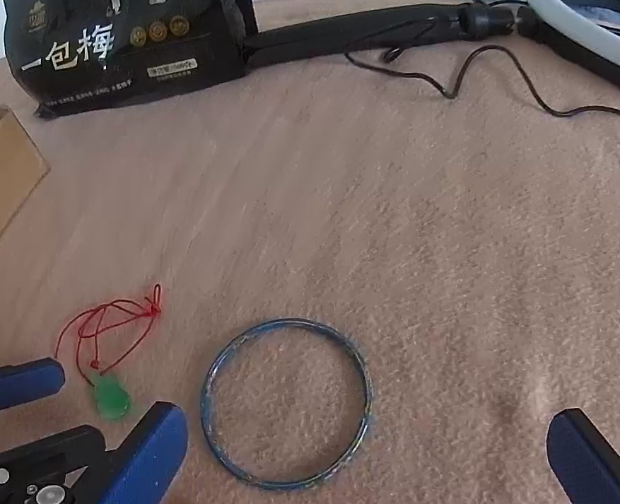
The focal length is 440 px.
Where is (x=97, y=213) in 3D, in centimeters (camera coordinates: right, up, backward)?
(-13.6, 2.6, -25.3)

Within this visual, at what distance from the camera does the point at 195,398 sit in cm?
17.1

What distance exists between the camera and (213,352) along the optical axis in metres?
0.182

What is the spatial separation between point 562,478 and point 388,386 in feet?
0.266

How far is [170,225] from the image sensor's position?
0.762 feet

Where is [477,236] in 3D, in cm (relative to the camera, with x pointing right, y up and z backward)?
(7.7, 0.8, -19.1)

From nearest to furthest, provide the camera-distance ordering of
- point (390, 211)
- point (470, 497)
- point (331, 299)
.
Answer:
point (470, 497) < point (331, 299) < point (390, 211)

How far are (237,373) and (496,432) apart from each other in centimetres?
10.6

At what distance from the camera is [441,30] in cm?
28.7

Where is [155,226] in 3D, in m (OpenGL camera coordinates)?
(-0.087, 0.015, -0.234)

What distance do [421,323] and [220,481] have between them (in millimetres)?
103

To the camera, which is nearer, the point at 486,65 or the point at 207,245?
the point at 207,245

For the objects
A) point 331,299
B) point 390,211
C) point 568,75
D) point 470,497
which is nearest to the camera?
point 470,497

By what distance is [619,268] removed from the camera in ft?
0.542

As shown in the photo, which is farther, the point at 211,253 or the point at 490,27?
the point at 490,27

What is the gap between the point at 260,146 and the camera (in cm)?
25.6

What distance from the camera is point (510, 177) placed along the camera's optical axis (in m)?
0.208

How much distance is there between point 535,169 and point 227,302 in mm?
173

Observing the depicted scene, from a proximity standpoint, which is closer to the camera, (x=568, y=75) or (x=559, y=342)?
(x=559, y=342)

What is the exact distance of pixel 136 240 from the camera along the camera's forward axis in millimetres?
231

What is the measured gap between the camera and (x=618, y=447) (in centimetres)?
12.2

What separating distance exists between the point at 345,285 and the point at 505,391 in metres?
0.081

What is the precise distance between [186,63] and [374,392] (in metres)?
0.274
